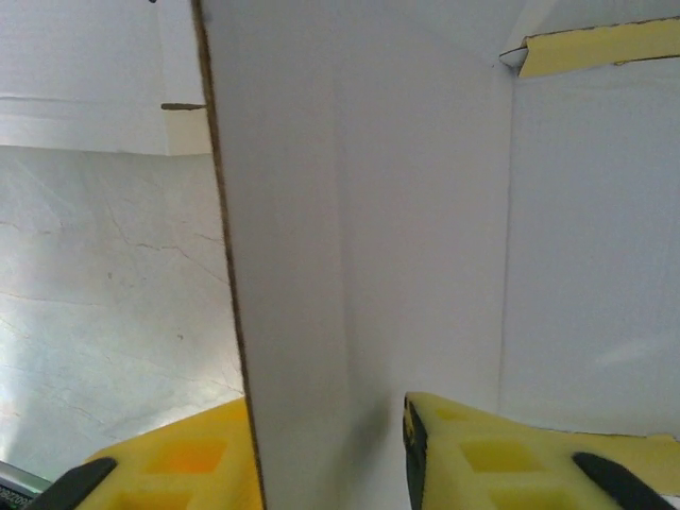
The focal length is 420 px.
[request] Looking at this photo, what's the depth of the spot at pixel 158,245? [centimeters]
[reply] 25.6 centimeters.
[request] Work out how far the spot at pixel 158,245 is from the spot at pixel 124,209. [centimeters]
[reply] Straight line: 3.0 centimeters.
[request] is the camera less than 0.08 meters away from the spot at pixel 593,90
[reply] Nope.
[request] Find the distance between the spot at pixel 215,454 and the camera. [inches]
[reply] Maybe 2.8 inches.
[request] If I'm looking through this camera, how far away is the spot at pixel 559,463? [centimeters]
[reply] Roughly 6.1 centimeters from the viewpoint.
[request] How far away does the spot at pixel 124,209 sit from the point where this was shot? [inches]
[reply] Close to 10.0 inches.
